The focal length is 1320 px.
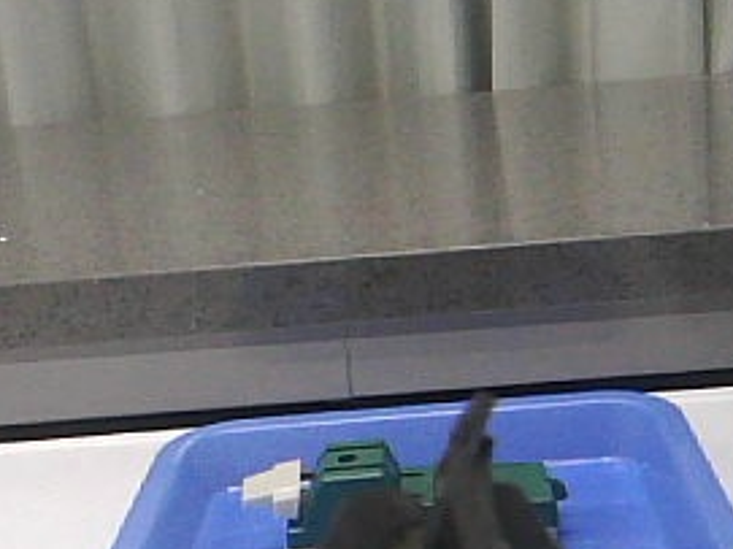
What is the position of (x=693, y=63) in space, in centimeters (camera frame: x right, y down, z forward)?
(30.9, -19.9, 123.8)

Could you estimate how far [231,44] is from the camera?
4.291 feet

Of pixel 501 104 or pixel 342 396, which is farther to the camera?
pixel 501 104

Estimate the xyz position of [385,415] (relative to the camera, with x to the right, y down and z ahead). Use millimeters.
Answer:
(10, 73, 685)

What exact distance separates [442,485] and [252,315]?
0.636m

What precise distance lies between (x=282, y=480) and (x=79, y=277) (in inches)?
8.96

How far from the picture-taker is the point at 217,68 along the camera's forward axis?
1.303 meters

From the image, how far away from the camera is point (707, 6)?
1241 millimetres

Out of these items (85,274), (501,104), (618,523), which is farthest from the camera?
(501,104)

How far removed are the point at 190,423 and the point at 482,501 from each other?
0.687 metres

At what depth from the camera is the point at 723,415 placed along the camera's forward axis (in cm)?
71.9

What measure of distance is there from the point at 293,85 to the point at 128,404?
1.890 ft

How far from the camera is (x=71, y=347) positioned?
771mm

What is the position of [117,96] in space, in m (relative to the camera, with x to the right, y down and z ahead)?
(-0.245, -0.176, 1.324)

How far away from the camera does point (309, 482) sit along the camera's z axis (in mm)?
589

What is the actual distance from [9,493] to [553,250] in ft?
1.056

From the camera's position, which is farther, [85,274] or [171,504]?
[85,274]

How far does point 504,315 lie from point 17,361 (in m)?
0.281

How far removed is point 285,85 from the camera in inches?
51.09

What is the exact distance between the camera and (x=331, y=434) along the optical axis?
2.244 feet

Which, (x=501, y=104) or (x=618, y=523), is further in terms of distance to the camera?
(x=501, y=104)

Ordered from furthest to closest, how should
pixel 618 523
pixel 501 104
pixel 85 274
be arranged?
1. pixel 501 104
2. pixel 85 274
3. pixel 618 523

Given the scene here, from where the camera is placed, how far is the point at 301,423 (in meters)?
0.689
